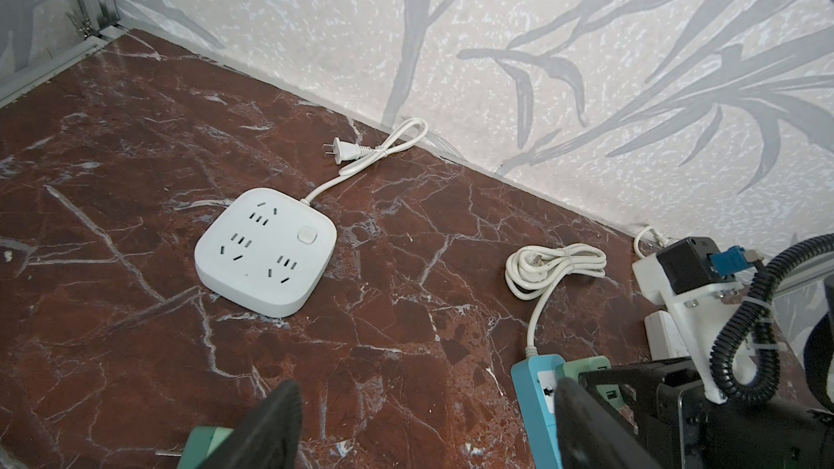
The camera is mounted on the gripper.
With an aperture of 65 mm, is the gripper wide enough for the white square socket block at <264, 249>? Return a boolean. False
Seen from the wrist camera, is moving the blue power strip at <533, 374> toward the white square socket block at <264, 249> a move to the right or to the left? left
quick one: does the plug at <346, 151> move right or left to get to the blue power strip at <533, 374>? right
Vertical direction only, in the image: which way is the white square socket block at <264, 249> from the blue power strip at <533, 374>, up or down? up
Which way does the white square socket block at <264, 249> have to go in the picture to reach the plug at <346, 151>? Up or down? up
